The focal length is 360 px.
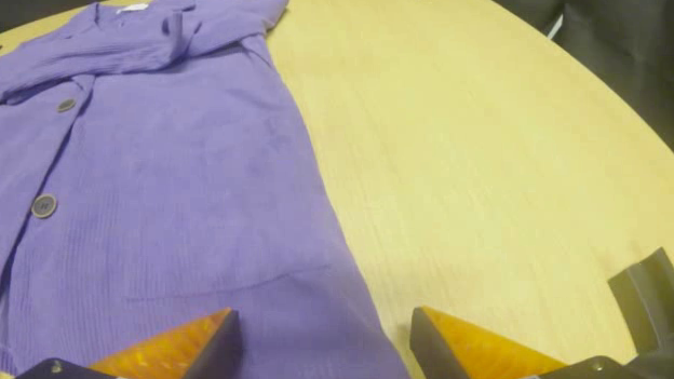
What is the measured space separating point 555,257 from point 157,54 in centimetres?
39.0

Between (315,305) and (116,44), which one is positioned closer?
(315,305)

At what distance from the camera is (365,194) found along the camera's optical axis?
0.712 ft

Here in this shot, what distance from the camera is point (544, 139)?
256 mm

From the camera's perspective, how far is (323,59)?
31.9cm

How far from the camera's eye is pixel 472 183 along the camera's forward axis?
0.739 feet

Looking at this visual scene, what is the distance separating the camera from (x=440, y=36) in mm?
369

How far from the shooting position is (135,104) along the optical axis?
25.7 centimetres

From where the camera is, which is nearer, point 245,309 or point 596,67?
point 245,309

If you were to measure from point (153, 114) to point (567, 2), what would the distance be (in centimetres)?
80.9

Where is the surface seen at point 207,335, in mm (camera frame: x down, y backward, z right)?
(68, -123, -51)

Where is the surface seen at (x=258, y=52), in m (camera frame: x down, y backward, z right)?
(-0.147, -0.300, -0.075)

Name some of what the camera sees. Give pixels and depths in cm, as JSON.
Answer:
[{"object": "shirt", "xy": [144, 184], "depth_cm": 20.6}]

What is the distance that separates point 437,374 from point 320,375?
0.196 feet

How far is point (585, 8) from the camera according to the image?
484 millimetres

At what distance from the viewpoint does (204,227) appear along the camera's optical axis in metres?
0.19

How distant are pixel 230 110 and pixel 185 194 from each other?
0.09 metres

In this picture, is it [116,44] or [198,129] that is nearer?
[198,129]
